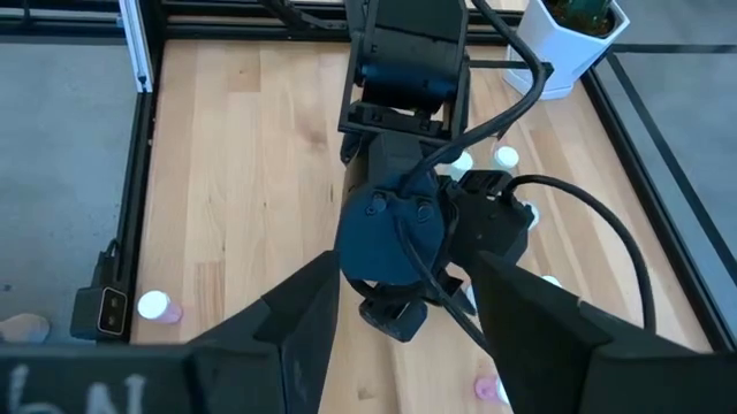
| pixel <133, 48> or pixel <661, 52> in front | pixel <133, 48> |
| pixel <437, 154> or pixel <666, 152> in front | pixel <437, 154> |
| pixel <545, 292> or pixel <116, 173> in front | pixel <545, 292> |
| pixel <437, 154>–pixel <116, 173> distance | 136cm |
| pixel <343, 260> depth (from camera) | 21cm |
